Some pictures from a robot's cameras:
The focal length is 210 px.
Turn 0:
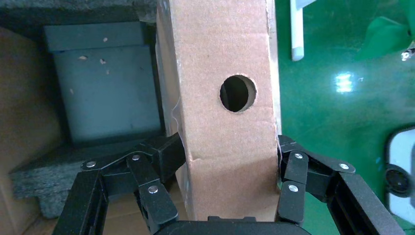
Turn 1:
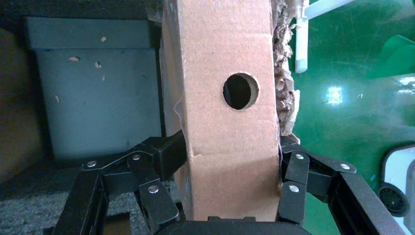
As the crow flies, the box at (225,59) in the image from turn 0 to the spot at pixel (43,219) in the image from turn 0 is 15.1 in.
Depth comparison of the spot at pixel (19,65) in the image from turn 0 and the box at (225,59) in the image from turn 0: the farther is the spot at pixel (19,65) in the image from turn 0.
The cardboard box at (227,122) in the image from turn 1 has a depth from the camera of 4.4 in.
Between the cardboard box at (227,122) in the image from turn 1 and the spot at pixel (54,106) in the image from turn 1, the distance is 11.2 in.
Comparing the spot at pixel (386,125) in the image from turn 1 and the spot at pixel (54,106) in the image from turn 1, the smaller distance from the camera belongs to the spot at pixel (54,106) in the image from turn 1.
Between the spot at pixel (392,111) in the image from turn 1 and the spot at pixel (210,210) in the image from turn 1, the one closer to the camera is the spot at pixel (210,210) in the image from turn 1.
